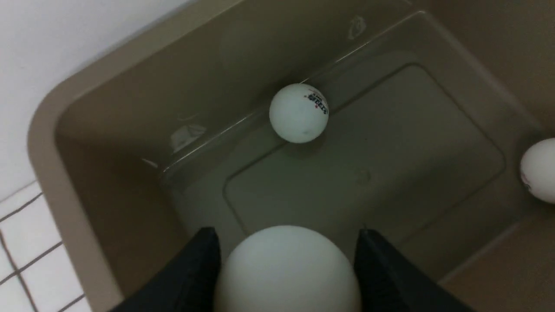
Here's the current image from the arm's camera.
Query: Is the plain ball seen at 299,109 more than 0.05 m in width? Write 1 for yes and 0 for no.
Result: 0
